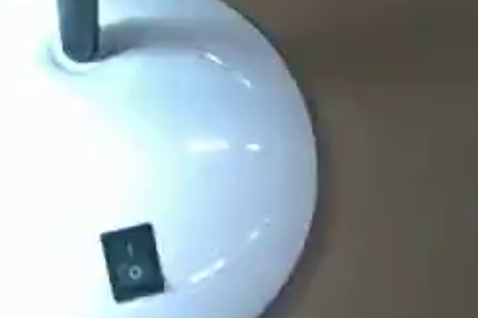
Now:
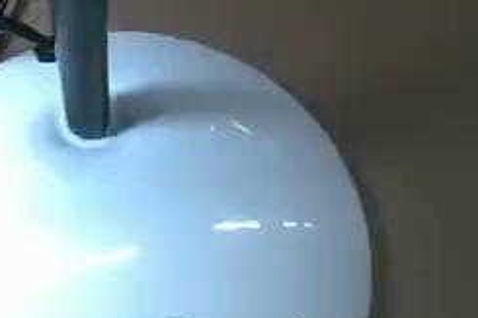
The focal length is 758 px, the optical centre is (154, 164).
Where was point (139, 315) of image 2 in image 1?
[115, 217]
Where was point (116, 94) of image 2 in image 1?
[105, 26]
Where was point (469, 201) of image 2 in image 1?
[409, 136]
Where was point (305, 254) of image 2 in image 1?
[261, 173]
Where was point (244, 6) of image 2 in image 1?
out of view
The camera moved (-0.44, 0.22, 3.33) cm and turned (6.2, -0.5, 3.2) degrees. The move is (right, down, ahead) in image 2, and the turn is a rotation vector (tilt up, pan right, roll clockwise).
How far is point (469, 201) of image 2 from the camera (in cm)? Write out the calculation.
Same point in image 1: (409, 136)
Lens distortion: small
With the camera's turn undone = (409, 136) rotated by (-6.2, 0.5, -3.2) degrees = (417, 204)
Shift in x = 417 - 469 = -52 px
Pixels from centre = 417 - 154 = 263 px
Depth = (focal length × move right - pixels from centre × move ahead) / shift = (758 × (-0.44) - 263 × 3.33) / (-52) = (-333.52 - 875.79) / (-52) = -1209.31 / (-52) = 23.3 cm
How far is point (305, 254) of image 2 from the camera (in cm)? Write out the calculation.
Same point in image 1: (261, 173)
Lens distortion: small
With the camera's turn undone = (261, 173) rotated by (-6.2, 0.5, -3.2) degrees = (271, 249)
Shift in x = 271 - 305 = -34 px
Pixels from centre = 271 - 154 = 117 px
Depth = (focal length × move right - pixels from centre × move ahead) / shift = (758 × (-0.44) - 117 × 3.33) / (-34) = (-333.52 - 389.61) / (-34) = -723.13 / (-34) = 21.3 cm
